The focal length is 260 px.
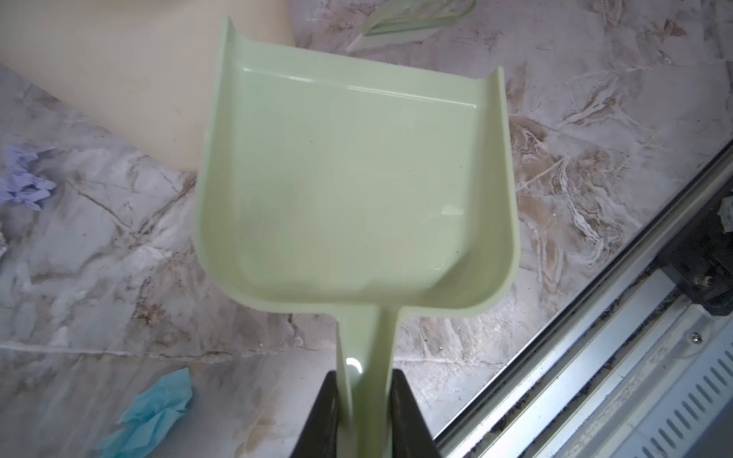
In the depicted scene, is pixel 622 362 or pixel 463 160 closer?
pixel 463 160

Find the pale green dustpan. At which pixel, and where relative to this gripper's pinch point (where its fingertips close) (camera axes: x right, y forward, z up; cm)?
(348, 178), offset (-0.6, 2.8, 7.8)

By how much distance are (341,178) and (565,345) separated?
0.267 m

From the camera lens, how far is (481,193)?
4.87 inches

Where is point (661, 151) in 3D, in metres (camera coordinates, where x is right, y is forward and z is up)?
(0.330, 0.283, 0.093)

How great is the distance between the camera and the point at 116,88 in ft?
0.530

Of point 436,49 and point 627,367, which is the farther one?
point 436,49

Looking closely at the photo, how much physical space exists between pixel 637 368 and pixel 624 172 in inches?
7.34

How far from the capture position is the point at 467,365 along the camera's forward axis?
0.789 ft

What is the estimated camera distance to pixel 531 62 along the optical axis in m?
0.307

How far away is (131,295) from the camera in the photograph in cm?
25.3

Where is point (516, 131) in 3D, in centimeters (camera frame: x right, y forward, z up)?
(17.4, 28.9, 11.5)

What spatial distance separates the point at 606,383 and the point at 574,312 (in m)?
0.062

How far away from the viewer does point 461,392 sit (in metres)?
0.236

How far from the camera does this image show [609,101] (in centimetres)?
29.6

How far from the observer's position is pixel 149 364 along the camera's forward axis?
241mm

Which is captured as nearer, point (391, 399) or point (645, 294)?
point (391, 399)

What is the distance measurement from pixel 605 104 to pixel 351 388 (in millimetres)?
403

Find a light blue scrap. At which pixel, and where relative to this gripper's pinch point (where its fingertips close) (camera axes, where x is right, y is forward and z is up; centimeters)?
(153, 413), offset (-17.8, 12.6, -8.7)
